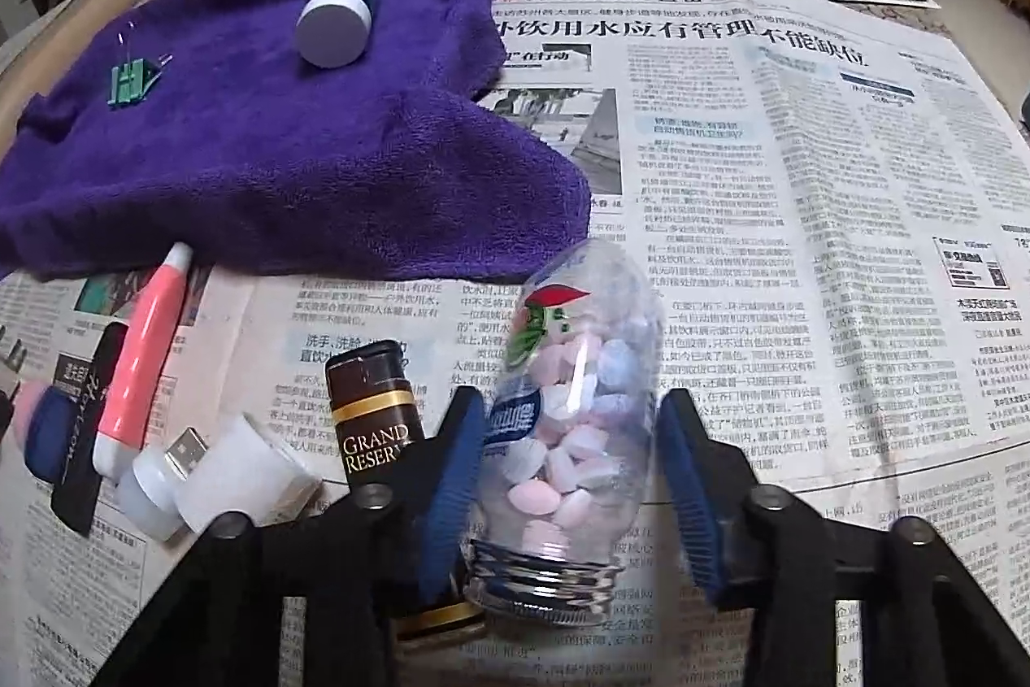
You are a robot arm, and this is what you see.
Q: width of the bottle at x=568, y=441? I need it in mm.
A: 34mm.
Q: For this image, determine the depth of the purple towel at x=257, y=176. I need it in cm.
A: 12.4cm.
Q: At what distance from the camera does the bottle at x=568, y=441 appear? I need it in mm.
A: 94mm.
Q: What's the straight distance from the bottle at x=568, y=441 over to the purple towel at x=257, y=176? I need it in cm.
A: 11.4cm.
